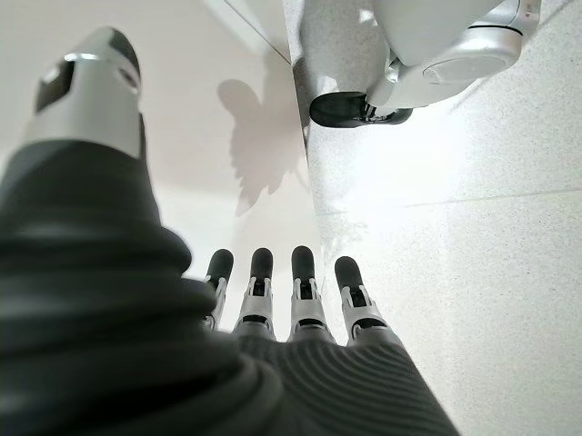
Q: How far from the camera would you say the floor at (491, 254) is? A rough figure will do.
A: 57 cm
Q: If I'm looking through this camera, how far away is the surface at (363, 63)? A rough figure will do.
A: 49 cm
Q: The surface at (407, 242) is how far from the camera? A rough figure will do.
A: 59 cm
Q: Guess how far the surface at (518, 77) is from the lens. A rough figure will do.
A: 49 cm
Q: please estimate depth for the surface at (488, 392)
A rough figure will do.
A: 63 cm
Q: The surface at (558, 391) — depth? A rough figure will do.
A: 60 cm
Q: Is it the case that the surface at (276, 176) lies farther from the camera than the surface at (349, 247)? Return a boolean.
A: False
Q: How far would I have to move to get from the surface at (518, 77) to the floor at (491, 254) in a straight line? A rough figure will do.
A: 32 cm
